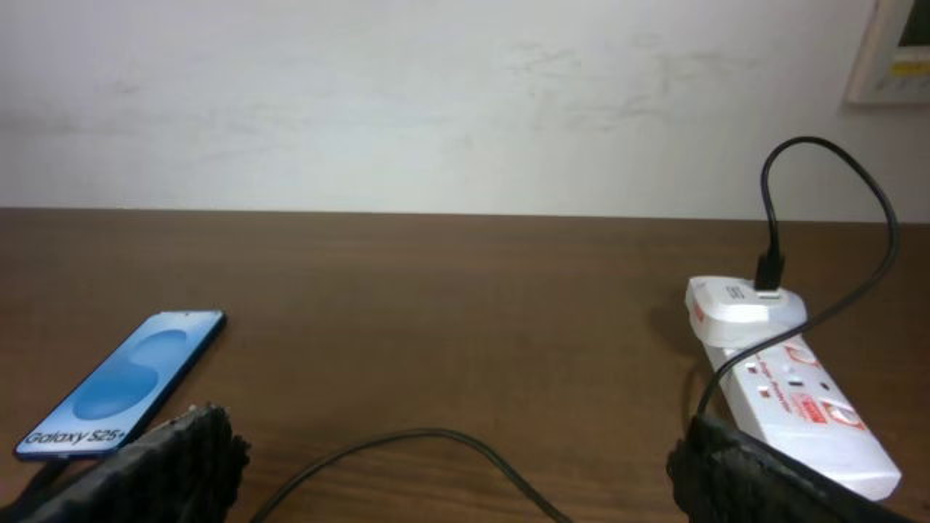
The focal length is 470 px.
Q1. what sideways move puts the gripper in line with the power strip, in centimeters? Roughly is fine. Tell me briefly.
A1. 20 cm right, more or less.

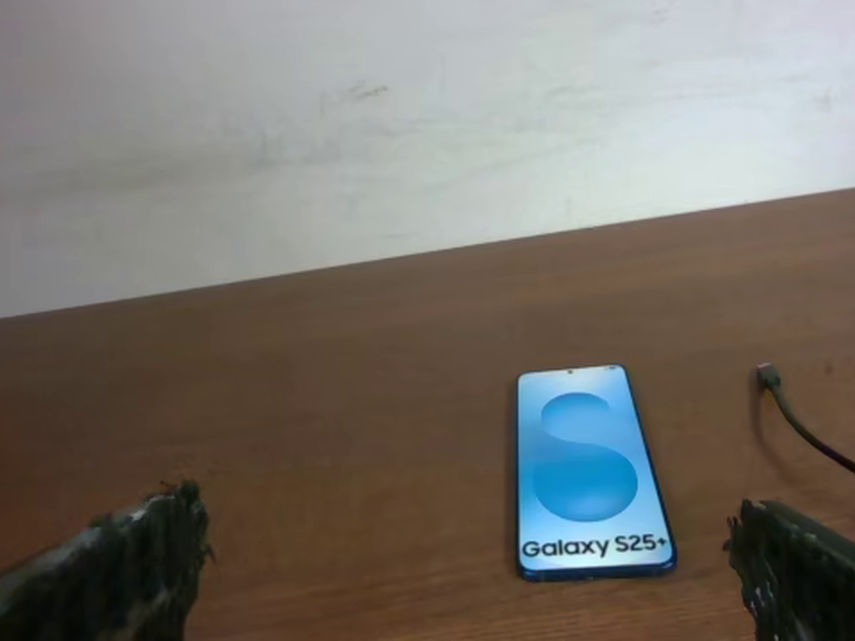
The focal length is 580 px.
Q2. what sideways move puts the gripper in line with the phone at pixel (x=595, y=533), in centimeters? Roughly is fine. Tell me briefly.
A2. 6 cm right, more or less.

